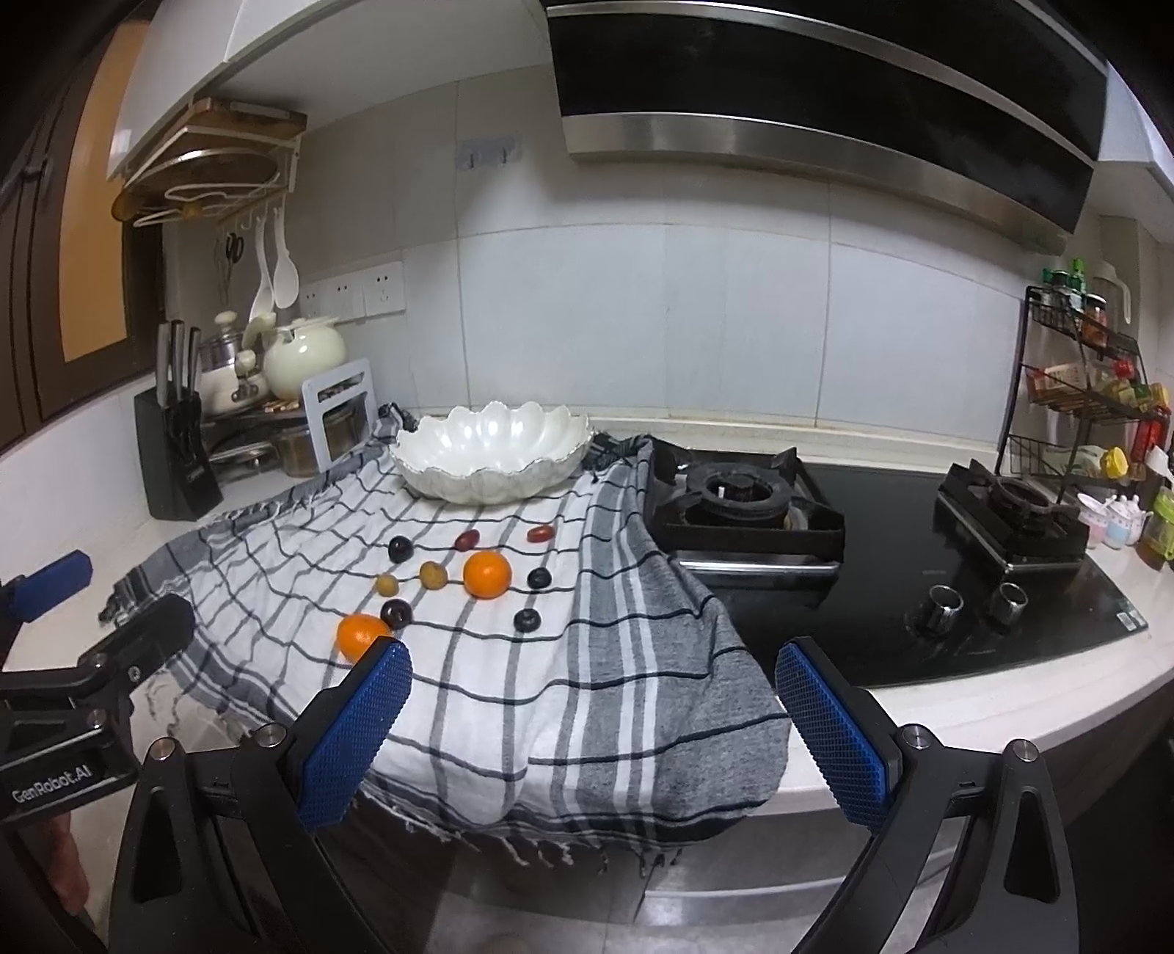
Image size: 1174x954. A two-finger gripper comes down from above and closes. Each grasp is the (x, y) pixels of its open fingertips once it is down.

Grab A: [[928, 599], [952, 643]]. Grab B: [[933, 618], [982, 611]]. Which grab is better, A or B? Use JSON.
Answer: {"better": "A", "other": "finger_hits_object"}

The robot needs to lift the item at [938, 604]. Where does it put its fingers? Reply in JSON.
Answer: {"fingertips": [[911, 606], [960, 633]]}

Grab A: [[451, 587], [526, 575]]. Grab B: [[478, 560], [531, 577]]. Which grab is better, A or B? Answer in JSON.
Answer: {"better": "A", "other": "slips"}

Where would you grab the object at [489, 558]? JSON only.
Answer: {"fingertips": [[456, 584], [522, 583]]}

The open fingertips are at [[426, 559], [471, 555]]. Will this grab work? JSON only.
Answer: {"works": false, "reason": "misses"}

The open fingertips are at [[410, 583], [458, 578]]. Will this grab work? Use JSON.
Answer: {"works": true}

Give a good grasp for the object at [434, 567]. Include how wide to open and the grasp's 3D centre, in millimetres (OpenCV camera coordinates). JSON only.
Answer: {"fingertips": [[414, 586], [454, 572]], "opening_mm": 42, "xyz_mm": [-152, 72, 410]}

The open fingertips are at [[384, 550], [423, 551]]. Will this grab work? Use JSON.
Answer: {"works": true}

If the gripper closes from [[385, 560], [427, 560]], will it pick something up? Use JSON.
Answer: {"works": false, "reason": "slips"}

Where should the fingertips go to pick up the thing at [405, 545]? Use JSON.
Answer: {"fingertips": [[378, 568], [420, 538]]}

